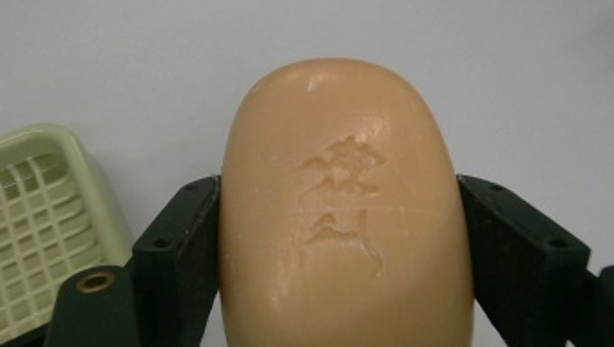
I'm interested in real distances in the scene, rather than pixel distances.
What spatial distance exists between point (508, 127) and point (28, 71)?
30.7 centimetres

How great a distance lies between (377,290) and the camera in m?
0.07

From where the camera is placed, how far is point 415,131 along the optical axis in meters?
0.09

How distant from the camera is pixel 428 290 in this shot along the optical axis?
75 millimetres

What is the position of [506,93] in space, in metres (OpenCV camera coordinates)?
(0.132, -0.053, 0.264)

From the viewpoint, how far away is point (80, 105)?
0.23 m

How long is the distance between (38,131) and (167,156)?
0.06 meters

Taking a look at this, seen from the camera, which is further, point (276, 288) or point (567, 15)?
point (567, 15)

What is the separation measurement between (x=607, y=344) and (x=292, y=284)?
0.05 metres

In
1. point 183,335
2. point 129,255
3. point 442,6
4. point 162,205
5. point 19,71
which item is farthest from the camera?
point 442,6

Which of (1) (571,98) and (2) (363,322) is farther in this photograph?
(1) (571,98)

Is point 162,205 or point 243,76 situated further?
point 243,76

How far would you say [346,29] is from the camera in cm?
28.7

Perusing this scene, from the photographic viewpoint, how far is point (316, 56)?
0.27 metres

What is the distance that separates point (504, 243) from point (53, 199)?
19.2 centimetres

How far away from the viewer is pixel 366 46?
0.28 meters

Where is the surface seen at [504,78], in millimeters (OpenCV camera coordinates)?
(134, -65, 271)

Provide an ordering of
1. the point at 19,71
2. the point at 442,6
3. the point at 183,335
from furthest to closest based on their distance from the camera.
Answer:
the point at 442,6 > the point at 19,71 > the point at 183,335

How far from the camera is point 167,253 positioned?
0.214 feet

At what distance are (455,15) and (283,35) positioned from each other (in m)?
0.13

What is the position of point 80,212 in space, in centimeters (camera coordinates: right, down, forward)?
(-10.6, 1.8, 18.0)

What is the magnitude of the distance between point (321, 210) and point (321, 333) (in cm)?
2.3

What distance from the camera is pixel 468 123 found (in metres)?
0.25
